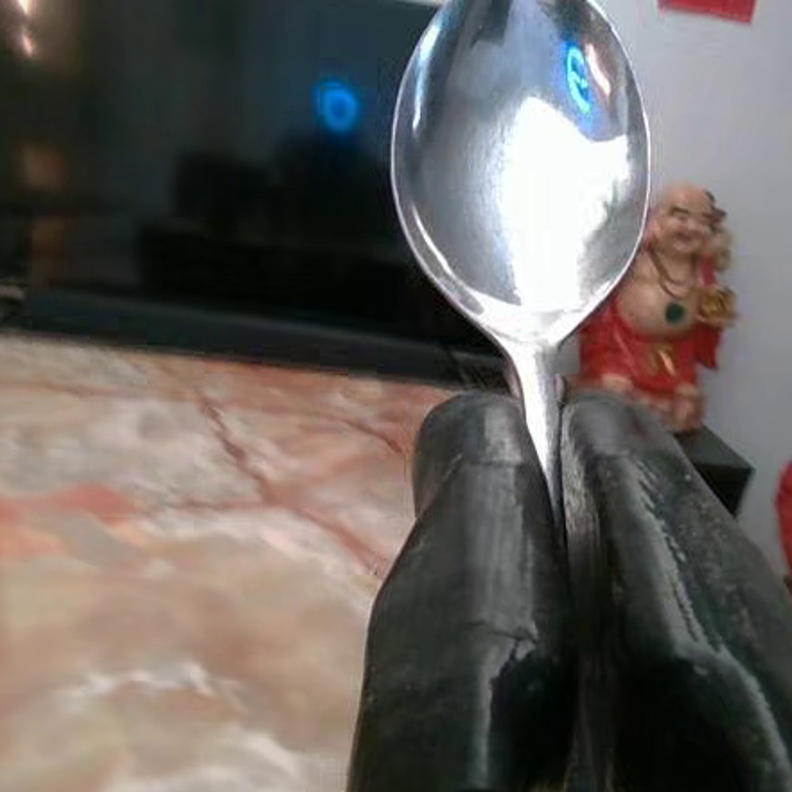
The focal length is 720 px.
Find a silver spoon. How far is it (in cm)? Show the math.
Position in the image: (523, 162)
Opposite edges: (412, 248), (634, 248)
Span in the image = 634 − 412 = 222 px
Actual span ≈ 3.6 cm
Depth = focal length × actual span ÷ span in the image = 720 × 3.6 ÷ 222 = 11.7 cm
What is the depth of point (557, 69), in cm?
11.4
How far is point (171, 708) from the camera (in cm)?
33.4
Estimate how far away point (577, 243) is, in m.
0.11
